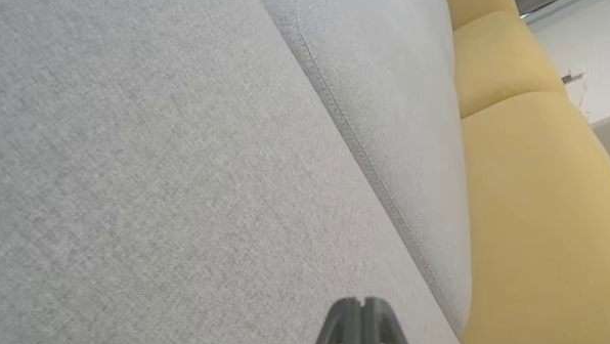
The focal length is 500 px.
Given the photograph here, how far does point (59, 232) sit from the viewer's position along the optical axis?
0.532ft

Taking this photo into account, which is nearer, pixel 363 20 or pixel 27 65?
pixel 27 65

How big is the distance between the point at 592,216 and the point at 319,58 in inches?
25.20

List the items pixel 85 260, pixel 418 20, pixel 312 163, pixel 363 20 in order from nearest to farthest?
pixel 85 260 → pixel 312 163 → pixel 363 20 → pixel 418 20

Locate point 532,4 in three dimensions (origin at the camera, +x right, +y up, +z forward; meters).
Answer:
(1.569, 1.147, 3.543)

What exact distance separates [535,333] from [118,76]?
72.5 centimetres

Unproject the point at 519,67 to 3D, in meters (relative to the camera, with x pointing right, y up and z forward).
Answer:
(0.746, 0.364, 1.763)

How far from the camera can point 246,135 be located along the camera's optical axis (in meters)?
0.280

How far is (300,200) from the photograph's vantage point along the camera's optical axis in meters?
0.299

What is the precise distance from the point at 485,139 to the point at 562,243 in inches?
23.48

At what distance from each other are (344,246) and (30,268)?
8.08 inches

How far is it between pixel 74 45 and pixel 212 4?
0.131 metres

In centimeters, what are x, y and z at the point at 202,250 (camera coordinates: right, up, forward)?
(-4.2, -3.2, 20.9)

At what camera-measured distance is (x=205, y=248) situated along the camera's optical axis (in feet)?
0.691

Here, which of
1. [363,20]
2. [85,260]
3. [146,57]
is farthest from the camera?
[363,20]

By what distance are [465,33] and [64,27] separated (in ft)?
8.519

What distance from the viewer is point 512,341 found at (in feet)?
2.407

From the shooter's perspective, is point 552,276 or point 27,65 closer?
point 27,65

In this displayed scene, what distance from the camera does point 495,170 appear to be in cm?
124.2

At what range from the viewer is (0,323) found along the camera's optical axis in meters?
0.136

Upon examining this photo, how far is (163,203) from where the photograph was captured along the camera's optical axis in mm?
203

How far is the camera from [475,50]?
2.198 metres
